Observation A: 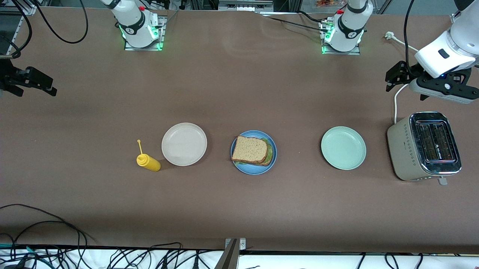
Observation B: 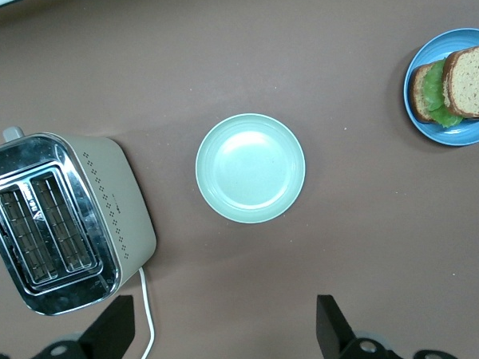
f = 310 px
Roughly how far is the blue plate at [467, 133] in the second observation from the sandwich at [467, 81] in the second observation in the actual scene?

111 millimeters.

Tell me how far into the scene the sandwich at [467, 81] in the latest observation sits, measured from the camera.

478 millimeters.

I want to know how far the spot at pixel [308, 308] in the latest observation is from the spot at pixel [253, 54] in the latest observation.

498 millimeters.

